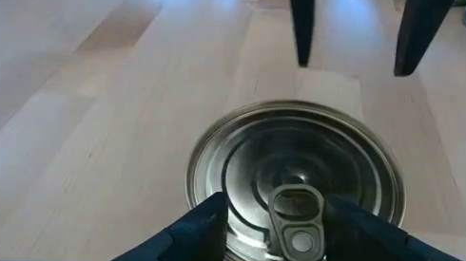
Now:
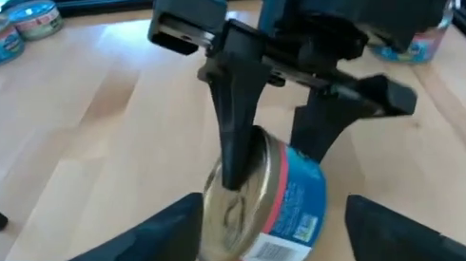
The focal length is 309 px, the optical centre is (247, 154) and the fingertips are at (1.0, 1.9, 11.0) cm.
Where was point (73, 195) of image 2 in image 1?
[42, 140]
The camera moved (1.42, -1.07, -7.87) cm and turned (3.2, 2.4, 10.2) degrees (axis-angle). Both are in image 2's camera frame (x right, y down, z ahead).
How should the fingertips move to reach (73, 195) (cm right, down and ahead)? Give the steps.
Same point in image 1: (42, 140)
Lens distortion: small
Without the rotation = (42, 140) rotated by (-3.2, -2.4, -10.2) degrees = (25, 196)
Disparity in x = 25 - 73 = -48 px
Pixels from centre = 25 - 247 = -222 px
Depth = (focal length * move right - pixels from centre * move ahead) / disparity = (309 * 1.42 - (-222) * (-7.87)) / (-48) = (438.78 - 1747.14) / (-48) = -1308.36 / (-48) = 27.3 cm
Right of the camera = (x - centre x) * depth / focal length = (73 - 247) * 27.3 / 309 = -15.4 cm
Down from the camera = (y - centre y) * depth / focal length = (195 - 154) * 27.3 / 309 = 3.6 cm
From the fingertips = (right, down, depth) - fingertips = (-15.4, 3.6, 27.3) - (1.0, 1.9, 11.0) = (-16.4, 1.7, 16.3) cm
Between the fingers? no
